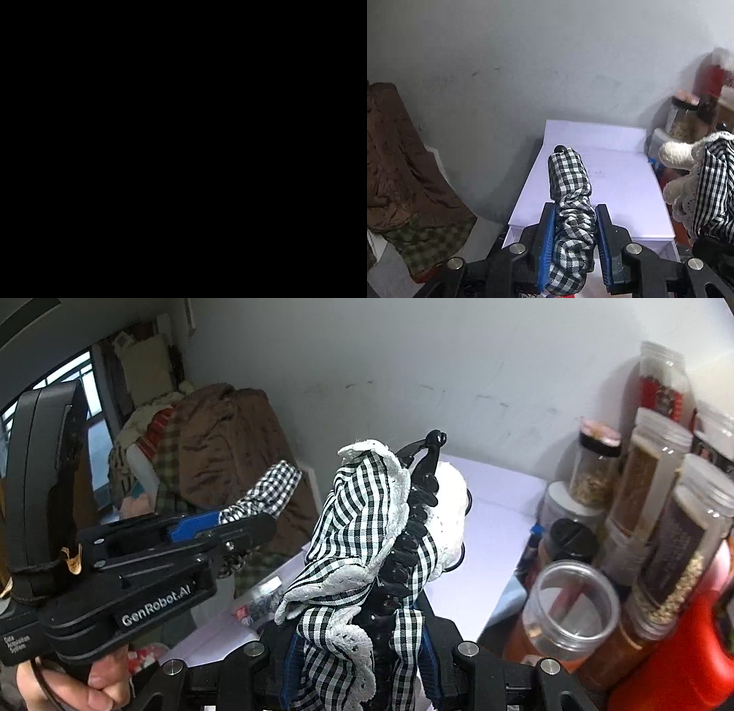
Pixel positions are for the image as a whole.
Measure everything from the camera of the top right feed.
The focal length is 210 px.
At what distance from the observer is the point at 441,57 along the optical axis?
0.486 m

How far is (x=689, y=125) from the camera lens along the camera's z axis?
34.1 centimetres

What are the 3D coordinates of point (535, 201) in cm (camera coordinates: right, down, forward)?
(-2.3, 7.6, 29.2)

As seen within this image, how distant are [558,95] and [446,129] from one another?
39.7cm

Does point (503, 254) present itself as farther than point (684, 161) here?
No

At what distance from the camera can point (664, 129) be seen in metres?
0.393

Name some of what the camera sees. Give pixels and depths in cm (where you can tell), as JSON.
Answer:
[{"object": "black-and-white gingham fabric scrunchie", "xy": [570, 197], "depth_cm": 11.4}, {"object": "brown quilted garment", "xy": [382, 147]}, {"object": "open white rectangular cardboard box", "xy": [601, 197], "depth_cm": 29.5}]

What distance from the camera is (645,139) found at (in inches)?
16.33

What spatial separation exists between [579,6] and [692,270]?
1.435 feet

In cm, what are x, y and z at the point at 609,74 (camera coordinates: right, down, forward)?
(11.9, -15.4, 39.3)

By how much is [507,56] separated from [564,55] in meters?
0.135

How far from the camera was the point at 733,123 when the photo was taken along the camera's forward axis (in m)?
0.227

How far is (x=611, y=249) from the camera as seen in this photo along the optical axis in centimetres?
7.7

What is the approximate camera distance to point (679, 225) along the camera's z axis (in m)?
0.262

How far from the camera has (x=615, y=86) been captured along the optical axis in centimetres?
40.1

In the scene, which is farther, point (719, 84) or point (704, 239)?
point (719, 84)

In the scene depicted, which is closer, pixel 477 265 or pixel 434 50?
pixel 477 265

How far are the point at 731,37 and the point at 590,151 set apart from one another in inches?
15.92
